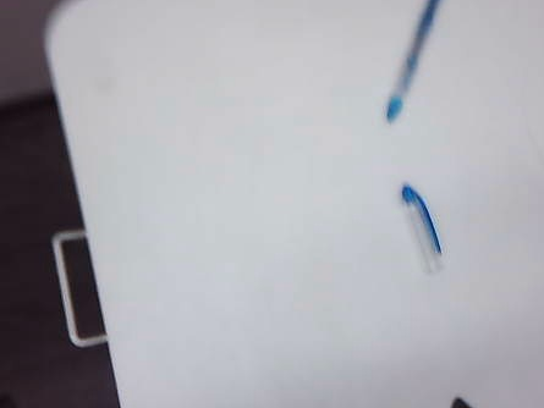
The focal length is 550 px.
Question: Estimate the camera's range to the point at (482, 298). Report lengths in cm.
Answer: 38.2 centimeters from the camera.

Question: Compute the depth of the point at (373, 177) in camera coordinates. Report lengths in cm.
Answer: I'd estimate 41.3 centimeters.

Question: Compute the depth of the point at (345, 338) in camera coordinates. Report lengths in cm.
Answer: Depth: 38.0 centimeters.

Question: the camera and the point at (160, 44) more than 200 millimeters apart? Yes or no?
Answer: Yes.

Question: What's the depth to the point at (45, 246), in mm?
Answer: The point at (45, 246) sits about 1145 millimeters away.

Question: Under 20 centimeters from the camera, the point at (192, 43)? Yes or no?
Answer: No.

